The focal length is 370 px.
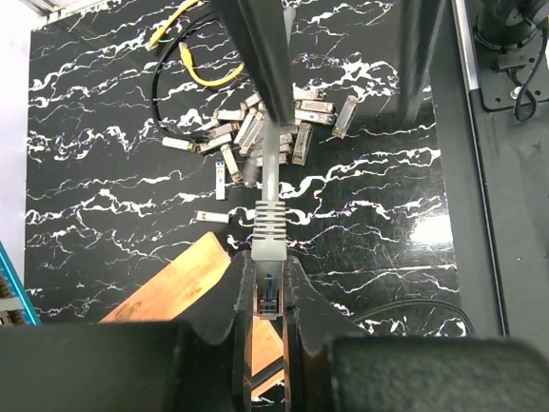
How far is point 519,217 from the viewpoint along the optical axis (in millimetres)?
415

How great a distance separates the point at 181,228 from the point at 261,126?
7.64 inches

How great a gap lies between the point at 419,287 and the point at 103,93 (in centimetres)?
59.6

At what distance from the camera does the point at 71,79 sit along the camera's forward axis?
68.3cm

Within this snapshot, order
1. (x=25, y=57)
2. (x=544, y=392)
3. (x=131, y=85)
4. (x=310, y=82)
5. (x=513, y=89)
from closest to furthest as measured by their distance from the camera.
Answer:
(x=544, y=392), (x=513, y=89), (x=310, y=82), (x=131, y=85), (x=25, y=57)

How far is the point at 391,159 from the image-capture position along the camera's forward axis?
47.3 cm

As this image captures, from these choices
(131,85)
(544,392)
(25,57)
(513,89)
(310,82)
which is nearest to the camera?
(544,392)

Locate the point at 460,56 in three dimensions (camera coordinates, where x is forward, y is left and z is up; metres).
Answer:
(0.469, -0.234, 0.188)

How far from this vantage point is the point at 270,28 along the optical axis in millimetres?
99

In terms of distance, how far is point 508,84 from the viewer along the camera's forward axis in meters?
0.436

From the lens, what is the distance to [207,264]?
0.524m

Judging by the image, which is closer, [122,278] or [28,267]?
[122,278]

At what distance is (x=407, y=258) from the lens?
45.0cm

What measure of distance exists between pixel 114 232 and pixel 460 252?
0.508 m

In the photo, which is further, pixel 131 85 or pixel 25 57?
pixel 25 57

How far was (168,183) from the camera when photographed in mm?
579

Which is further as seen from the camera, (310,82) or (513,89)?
(310,82)

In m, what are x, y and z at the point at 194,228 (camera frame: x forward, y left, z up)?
(0.553, 0.119, -0.034)

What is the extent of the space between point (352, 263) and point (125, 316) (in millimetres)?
351

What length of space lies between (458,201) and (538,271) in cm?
11.3

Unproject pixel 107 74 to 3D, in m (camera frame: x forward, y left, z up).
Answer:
(0.655, 0.292, 0.230)

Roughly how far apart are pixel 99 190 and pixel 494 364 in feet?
2.204

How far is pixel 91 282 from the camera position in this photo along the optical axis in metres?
0.603
